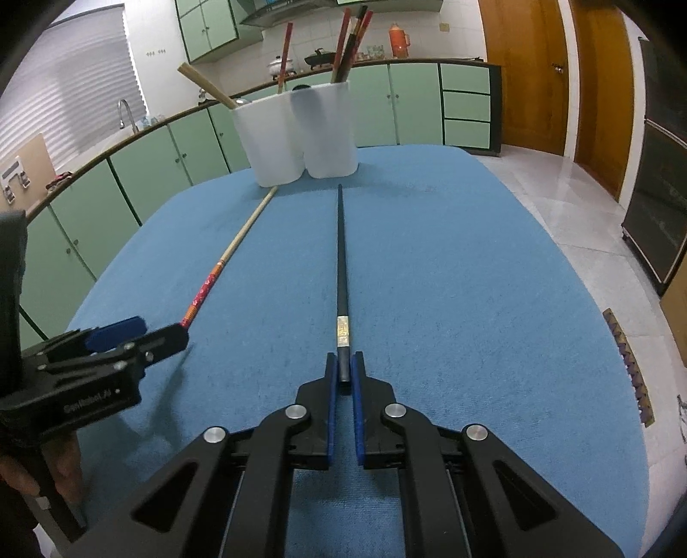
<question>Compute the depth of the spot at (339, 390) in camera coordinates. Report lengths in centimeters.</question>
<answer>approx. 12.1 cm</answer>
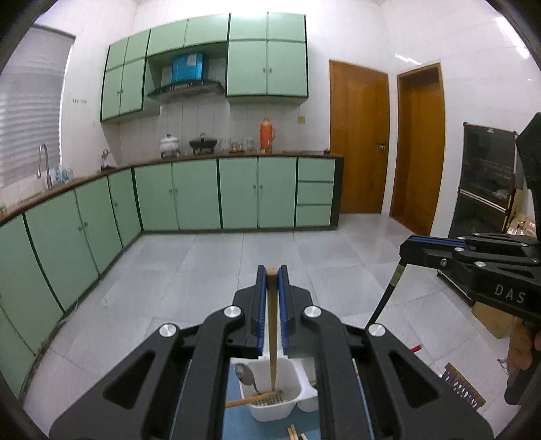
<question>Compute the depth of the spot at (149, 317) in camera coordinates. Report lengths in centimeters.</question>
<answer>approx. 97.4 cm</answer>
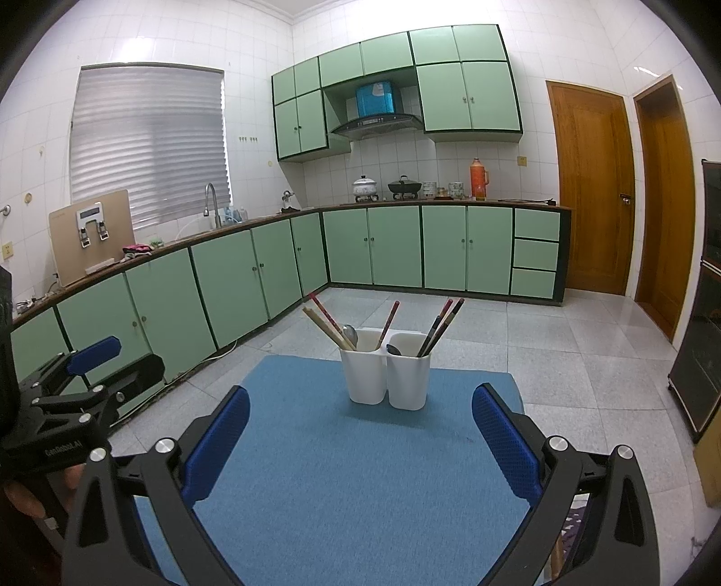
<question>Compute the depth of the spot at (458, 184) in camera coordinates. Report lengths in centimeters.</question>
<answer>approx. 195.3 cm</answer>
